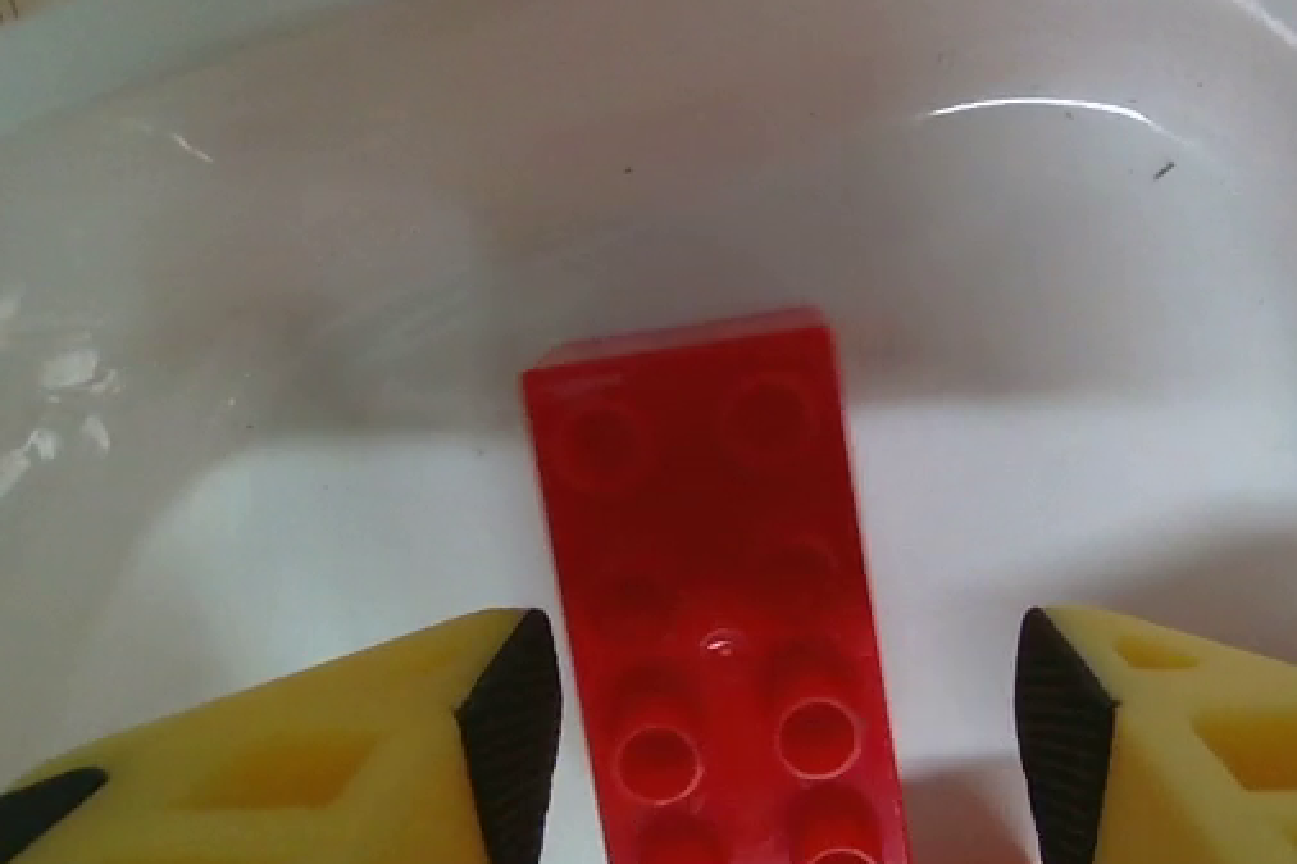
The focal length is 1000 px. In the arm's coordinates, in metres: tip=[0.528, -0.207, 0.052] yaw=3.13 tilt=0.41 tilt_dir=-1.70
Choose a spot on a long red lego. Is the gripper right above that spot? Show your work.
Long red lego: pixel (711, 624)
Spot straight below the gripper: (782, 627)
Gap right in the image: about -0.007 m
Gap up in the image: about 0.000 m
Image right, in the arm's axes = (cos(yaw), sin(yaw)) = (cos(3.13), sin(3.13)) = (-1.000, 0.012)
Image up, in the arm's axes = (-sin(yaw), cos(yaw)) = (-0.012, -1.000)
Move = gap right * image right + gap up * image up = -0.007 * (-1.000, 0.012) + 0.000 * (-0.012, -1.000) = (0.007, 0.000) m
Goal = tip + move = (0.528, -0.207) + (0.007, 0.000) = (0.535, -0.207) m
Distance to move = sqrt(0.007^2 + 0.000^2) = 0.007 m
Lined up (within 0.02 m)? 0.007 < 0.02, so yes
